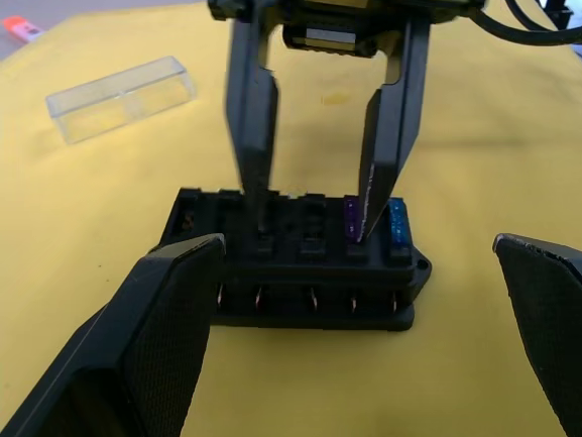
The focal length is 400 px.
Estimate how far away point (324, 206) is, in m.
0.15
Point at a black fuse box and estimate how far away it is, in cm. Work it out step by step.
Location: (297, 272)
Edges: (292, 327), (298, 198)
Apparent size = sqrt((298 - 292)^2 + (327 - 198)^2) = 129 px
Physical size ≈ 4.7 cm
Depth = focal length * physical size / apparent size = 400 * 4.7 / 129 = 14.6 cm
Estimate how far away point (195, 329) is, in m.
0.08
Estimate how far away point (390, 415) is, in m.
0.12
